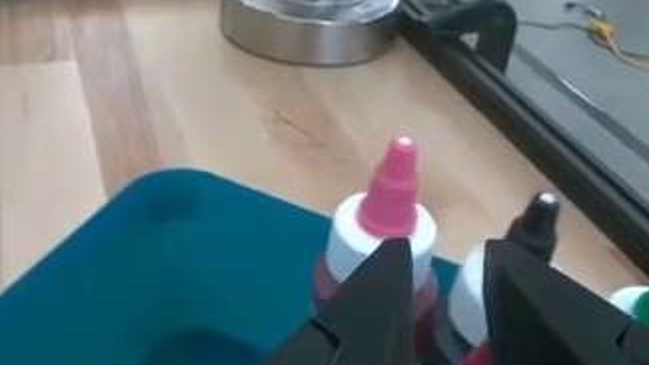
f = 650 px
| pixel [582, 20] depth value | 275cm |
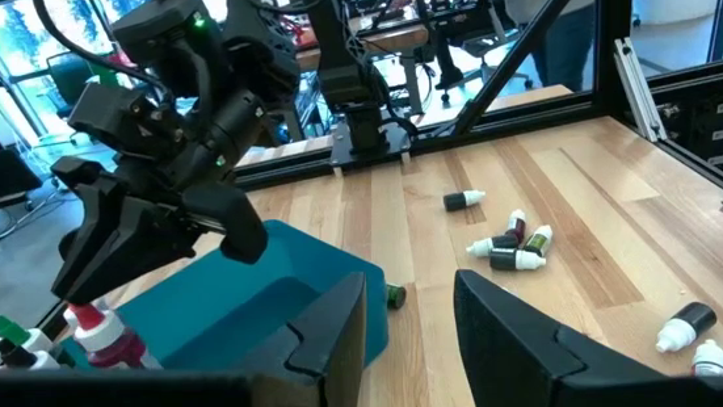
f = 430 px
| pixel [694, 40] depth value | 308cm |
